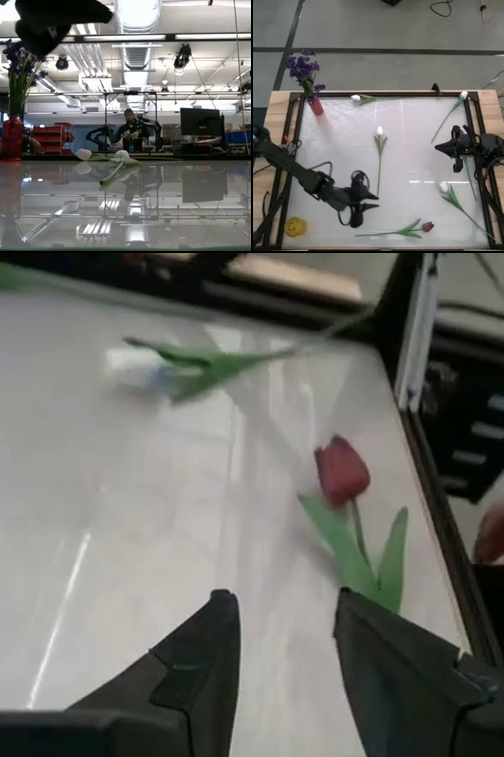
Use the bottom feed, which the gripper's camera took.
Query: How distant is the dark red tulip near (341, 473) from the gripper fingertips?
Result: 0.237 metres
